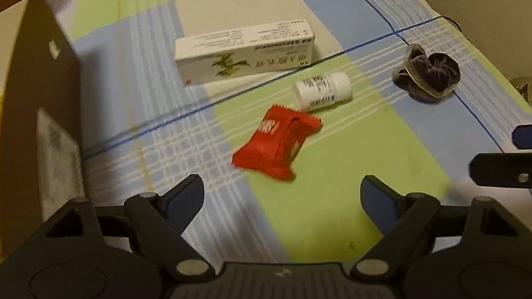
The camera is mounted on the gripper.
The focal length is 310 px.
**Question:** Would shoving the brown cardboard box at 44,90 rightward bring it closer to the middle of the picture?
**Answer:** yes

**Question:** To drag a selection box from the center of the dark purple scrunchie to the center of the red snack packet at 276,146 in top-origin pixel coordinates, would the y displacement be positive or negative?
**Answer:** positive

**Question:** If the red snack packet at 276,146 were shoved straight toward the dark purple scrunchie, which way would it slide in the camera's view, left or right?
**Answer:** right

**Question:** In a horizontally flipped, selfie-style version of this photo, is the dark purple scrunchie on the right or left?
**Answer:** left

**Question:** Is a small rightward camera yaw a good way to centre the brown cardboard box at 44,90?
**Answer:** no

